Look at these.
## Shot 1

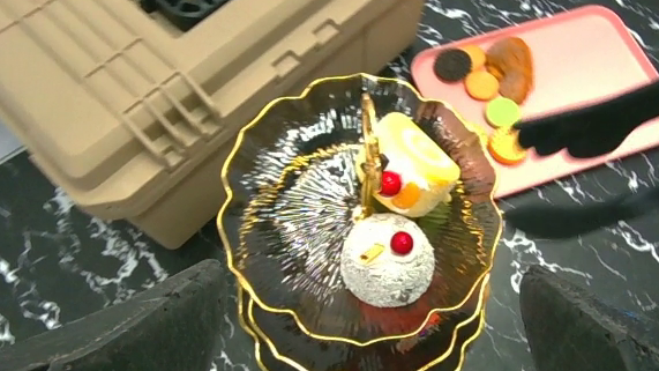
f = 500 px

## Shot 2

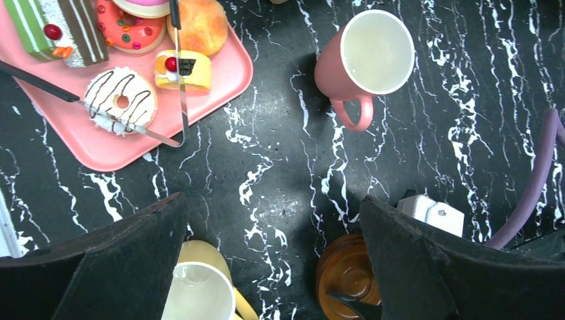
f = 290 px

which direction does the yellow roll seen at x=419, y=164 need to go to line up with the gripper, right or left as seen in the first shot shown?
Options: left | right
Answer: left
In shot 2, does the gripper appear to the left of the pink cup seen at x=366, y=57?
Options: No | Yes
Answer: Yes
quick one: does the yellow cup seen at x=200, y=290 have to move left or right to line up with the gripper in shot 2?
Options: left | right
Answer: right
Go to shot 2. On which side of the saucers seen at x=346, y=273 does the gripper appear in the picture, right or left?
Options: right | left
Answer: left
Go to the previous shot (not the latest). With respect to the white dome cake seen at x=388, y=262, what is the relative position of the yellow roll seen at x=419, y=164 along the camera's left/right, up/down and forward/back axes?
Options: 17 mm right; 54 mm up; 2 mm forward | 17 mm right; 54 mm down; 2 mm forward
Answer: 17 mm right; 54 mm up; 2 mm forward
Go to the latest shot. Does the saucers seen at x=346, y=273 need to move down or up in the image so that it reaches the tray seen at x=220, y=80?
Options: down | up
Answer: up
